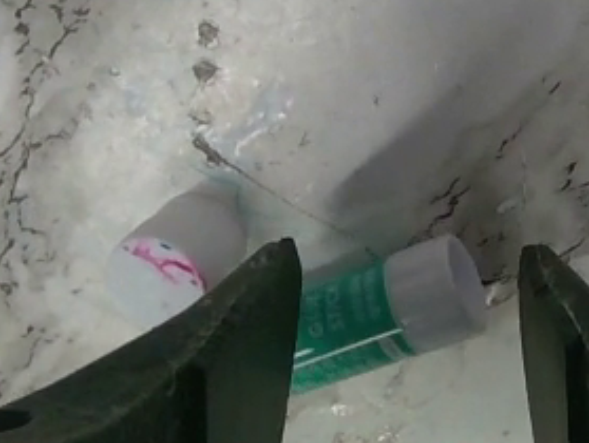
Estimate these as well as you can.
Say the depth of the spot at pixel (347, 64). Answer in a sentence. The range from the camera to the spot at pixel (347, 64) is 15.3 cm.
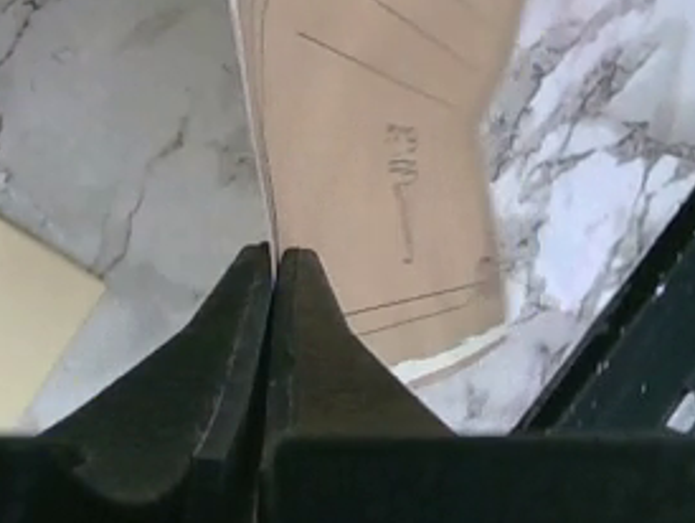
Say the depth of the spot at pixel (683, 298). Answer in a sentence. The range from the camera to the spot at pixel (683, 298) is 37.5 cm.
